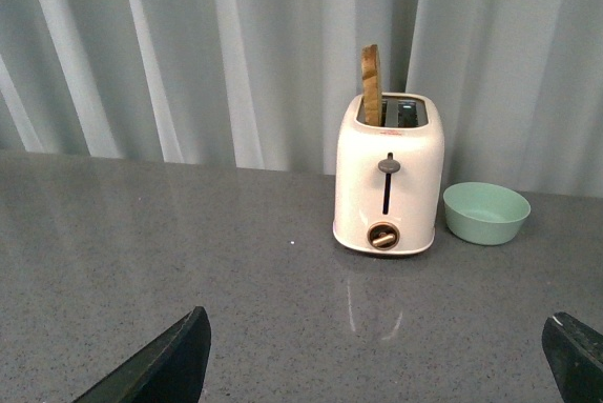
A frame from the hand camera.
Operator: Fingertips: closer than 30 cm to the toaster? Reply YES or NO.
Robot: NO
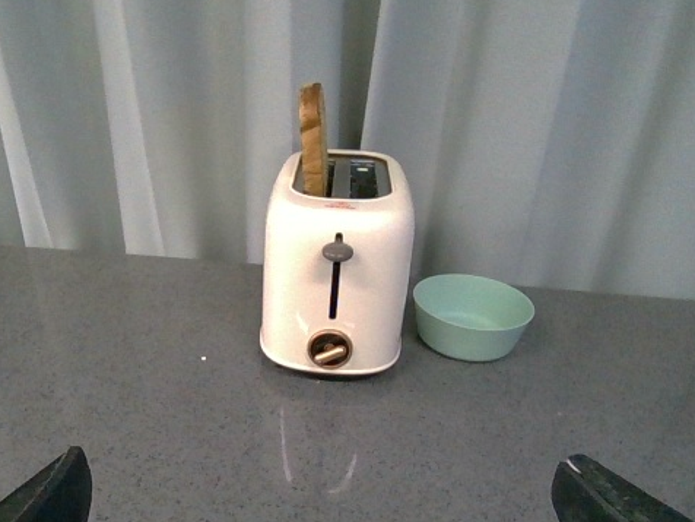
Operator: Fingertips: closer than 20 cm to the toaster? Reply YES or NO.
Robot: NO
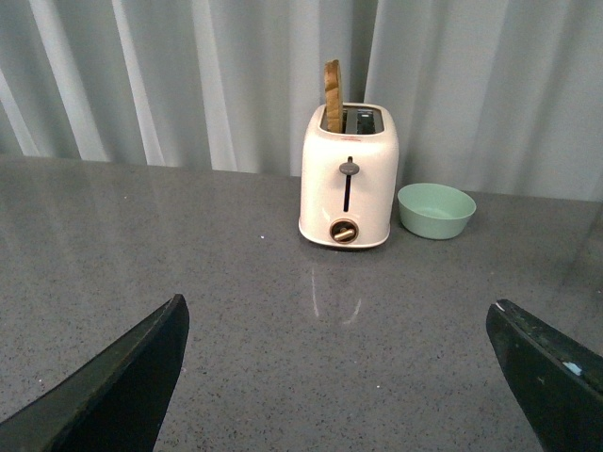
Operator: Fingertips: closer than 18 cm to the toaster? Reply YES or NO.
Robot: NO
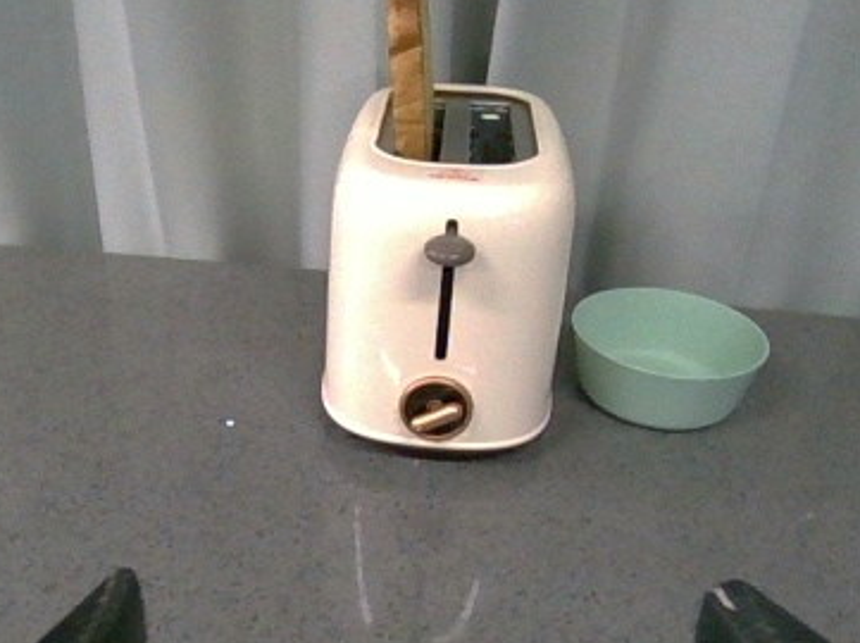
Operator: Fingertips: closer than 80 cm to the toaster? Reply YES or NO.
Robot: YES
